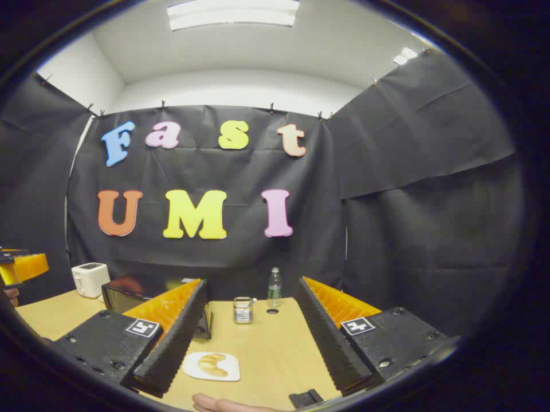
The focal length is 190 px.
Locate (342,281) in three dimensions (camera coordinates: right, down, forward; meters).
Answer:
(0.421, 0.504, 0.984)

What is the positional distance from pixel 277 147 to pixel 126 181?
1.026m

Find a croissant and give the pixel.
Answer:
(213, 363)

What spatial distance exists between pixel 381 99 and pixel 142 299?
1576 mm

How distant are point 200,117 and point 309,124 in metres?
0.828

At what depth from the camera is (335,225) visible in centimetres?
105.9

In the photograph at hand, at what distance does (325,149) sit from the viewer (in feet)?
4.051

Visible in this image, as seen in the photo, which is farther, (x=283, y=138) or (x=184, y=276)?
(x=283, y=138)

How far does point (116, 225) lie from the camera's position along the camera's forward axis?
78.6 cm

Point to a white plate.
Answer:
(192, 371)

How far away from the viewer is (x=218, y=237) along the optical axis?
0.966m

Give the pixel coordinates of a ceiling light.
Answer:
(232, 13)

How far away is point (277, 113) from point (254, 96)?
978 mm

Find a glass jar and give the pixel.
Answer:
(243, 309)

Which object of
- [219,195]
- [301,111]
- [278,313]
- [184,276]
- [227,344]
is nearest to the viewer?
[227,344]

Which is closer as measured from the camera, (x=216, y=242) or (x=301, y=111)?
(x=216, y=242)

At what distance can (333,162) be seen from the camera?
119.3 centimetres

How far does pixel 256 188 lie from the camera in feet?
3.579

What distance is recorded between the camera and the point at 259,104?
132.8 centimetres

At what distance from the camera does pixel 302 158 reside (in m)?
1.185

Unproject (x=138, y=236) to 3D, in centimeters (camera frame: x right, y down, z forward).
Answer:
(-76.3, 19.8, 83.2)
